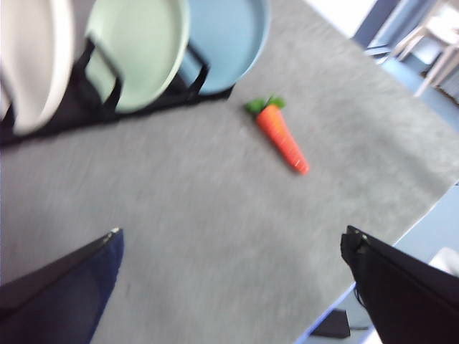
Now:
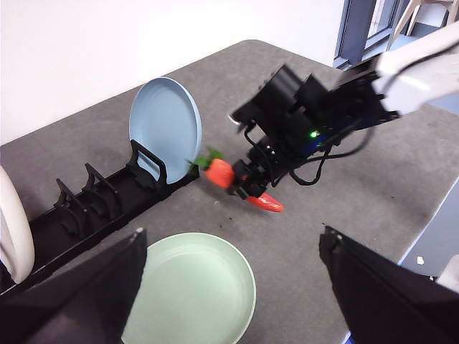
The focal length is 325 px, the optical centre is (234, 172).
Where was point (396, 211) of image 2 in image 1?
[403, 195]
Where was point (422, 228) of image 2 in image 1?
[423, 216]
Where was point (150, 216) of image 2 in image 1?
[174, 118]
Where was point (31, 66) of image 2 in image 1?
out of view
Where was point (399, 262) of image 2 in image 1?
[401, 238]
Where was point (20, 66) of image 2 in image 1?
out of view
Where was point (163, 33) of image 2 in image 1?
out of view
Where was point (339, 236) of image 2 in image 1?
on the gripper
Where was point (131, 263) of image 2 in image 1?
on the gripper
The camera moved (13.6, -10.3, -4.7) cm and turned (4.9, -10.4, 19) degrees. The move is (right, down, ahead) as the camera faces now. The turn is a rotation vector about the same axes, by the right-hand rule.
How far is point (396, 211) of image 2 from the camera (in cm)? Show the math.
Same point in image 1: (403, 195)
Lens distortion: small
Corrected for the turn = (403, 195) rotated by (-4.9, 10.4, -19) degrees = (489, 153)
Disparity in x = 489 - 396 = 93 px
Pixels from centre = 489 - 234 = 255 px
Depth = (focal length * move right - pixels from centre * move ahead) / disparity = (325 * 13.6 - 255 * (-4.7)) / 93 = (4420 - (-1198.5)) / 93 = 5618.5 / 93 = 60.4 cm
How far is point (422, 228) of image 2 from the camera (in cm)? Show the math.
Same point in image 1: (423, 216)
Lens distortion: small
Corrected for the turn = (423, 216) rotated by (-4.9, 10.4, -19) degrees = (523, 168)
Disparity in x = 523 - 422 = 101 px
Pixels from centre = 523 - 234 = 289 px
Depth = (focal length * move right - pixels from centre * move ahead) / disparity = (325 * 13.6 - 289 * (-4.7)) / 101 = (4420 - (-1358.3)) / 101 = 5778.3 / 101 = 57.2 cm
